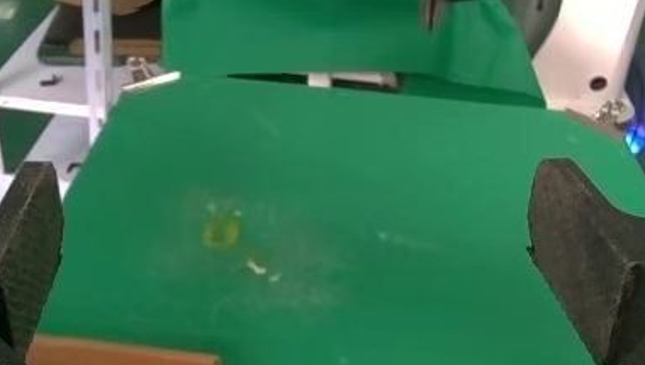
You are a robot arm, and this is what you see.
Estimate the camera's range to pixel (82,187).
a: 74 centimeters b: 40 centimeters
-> a
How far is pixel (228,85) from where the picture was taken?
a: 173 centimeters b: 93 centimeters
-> b
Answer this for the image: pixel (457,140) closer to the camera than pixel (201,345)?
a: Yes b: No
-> b
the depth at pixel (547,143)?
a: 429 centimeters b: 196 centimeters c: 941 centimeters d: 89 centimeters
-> d
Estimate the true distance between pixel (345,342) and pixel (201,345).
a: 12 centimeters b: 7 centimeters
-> a
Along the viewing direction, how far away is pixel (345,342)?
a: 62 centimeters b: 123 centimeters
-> a
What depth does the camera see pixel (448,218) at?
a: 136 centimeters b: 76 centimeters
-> b
